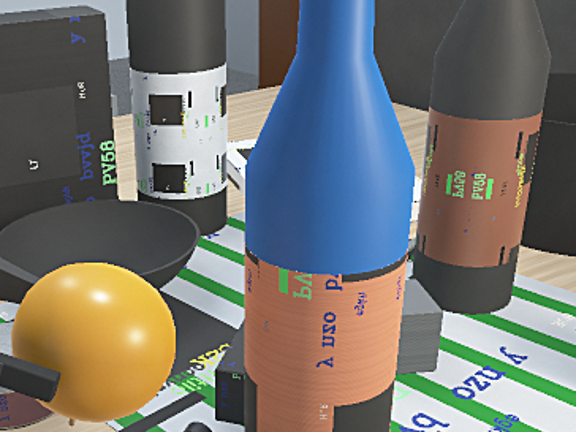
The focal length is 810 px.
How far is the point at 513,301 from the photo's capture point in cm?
66.2

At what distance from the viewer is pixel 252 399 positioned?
1.329 feet

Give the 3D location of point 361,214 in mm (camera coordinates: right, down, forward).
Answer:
(30, 0, 349)

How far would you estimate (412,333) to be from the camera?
21.52 inches

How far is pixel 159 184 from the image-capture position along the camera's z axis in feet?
2.443

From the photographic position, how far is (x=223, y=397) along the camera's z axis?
0.492m

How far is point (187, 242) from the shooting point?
0.673 metres

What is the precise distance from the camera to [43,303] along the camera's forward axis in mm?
304

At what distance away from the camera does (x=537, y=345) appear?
0.601 m

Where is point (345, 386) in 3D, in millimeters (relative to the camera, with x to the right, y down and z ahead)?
(27, 80, 381)

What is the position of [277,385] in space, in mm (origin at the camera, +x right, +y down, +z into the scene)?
(-5, 81, 386)

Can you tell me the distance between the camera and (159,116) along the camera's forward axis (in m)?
0.720
